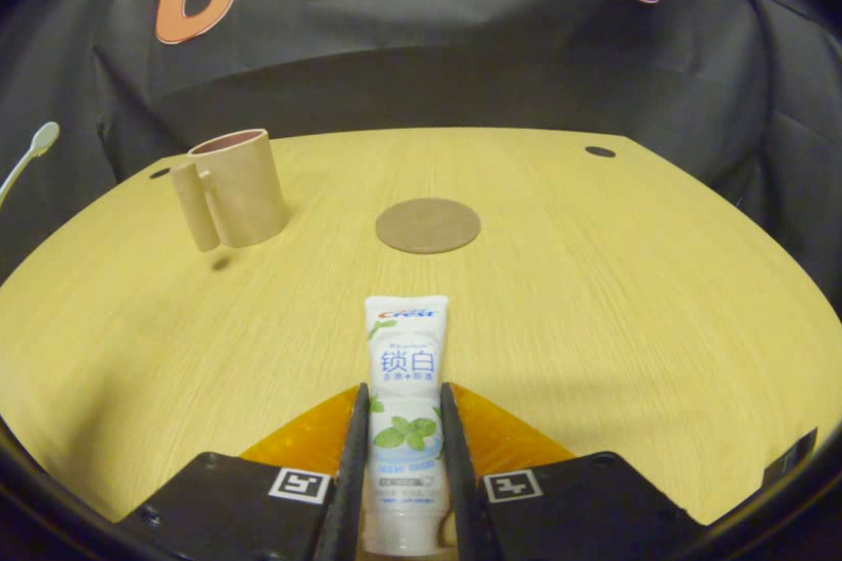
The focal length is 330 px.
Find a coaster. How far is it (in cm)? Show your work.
Position in the image: (426, 224)
Edges: (375, 230), (480, 222)
Span in the image = sqrt((480 - 375)^2 + (230 - 222)^2) = 105 px
Physical span: about 9.5 cm
Distance from the camera = focal length * physical span / span in the image = 330 * 9.5 / 105 = 29.9 cm
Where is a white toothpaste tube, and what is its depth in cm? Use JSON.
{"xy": [405, 349], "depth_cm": 14.3}
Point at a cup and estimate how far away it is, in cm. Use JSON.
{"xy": [233, 187], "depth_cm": 24.9}
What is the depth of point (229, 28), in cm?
47.3
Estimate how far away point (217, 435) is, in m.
0.123
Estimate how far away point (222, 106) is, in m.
0.582
